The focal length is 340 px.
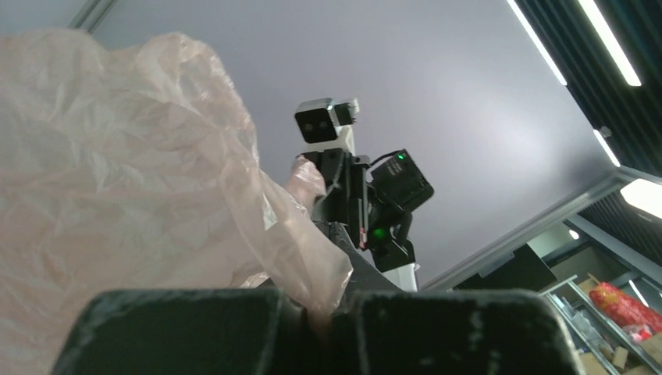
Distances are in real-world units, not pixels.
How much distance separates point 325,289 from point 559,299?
491.6 cm

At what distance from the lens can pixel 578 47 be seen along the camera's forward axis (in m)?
2.546

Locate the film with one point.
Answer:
[140,180]

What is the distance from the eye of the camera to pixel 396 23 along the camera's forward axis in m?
0.714

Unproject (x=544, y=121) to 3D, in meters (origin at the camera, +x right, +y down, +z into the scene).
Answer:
(0.474, -0.151, 0.744)

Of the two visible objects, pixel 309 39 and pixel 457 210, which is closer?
pixel 309 39

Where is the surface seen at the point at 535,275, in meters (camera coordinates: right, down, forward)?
(0.536, 0.228, 0.877)

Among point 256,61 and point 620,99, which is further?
point 620,99

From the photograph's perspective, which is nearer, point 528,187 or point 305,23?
point 305,23

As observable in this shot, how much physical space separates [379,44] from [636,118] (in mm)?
2877

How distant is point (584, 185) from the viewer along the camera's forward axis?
0.776 meters

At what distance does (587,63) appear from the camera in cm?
259.9

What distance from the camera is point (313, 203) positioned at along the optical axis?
303 millimetres

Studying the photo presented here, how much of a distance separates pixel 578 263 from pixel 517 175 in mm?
4217

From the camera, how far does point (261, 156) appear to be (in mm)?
830

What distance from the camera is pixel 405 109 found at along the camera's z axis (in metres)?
0.764

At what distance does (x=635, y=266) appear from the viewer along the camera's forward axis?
12.465 feet

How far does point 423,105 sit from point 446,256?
389 mm
